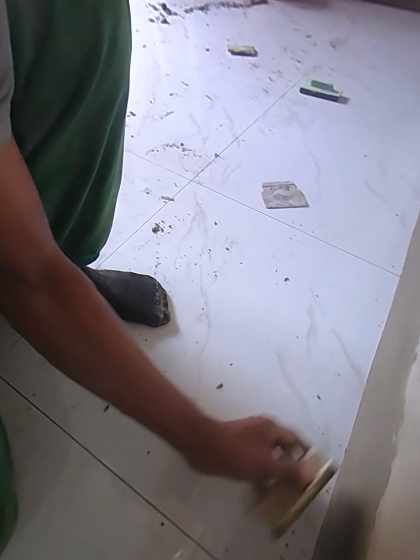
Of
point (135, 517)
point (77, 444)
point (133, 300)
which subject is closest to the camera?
point (135, 517)

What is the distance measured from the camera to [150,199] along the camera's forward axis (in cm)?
73.4

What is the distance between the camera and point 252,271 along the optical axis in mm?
623

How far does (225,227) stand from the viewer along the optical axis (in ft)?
2.261

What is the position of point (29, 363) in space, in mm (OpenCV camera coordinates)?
(-298, 138, 471)

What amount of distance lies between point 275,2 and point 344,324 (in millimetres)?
2038

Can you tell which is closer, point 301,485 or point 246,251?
point 301,485

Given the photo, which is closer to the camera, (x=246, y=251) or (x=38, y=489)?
(x=38, y=489)

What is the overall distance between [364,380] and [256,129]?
80.8 cm

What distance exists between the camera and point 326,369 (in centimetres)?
51.2

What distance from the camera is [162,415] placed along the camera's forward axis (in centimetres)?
32.1

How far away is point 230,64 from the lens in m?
1.224

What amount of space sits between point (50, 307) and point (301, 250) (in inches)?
21.17

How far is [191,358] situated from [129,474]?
0.612 ft

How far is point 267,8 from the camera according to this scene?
1.653 m

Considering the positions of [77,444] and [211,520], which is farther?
[77,444]

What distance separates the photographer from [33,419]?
1.427 ft

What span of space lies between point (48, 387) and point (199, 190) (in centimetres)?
55.6

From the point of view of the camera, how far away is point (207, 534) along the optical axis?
1.229 ft

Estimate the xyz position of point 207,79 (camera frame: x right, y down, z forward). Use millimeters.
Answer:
(-11, -772, 1095)

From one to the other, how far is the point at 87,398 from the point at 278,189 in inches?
25.97

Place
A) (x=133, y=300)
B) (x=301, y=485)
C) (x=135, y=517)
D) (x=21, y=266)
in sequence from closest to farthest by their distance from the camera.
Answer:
1. (x=21, y=266)
2. (x=301, y=485)
3. (x=135, y=517)
4. (x=133, y=300)

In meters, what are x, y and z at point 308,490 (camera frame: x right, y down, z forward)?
(0.110, 0.236, 0.320)
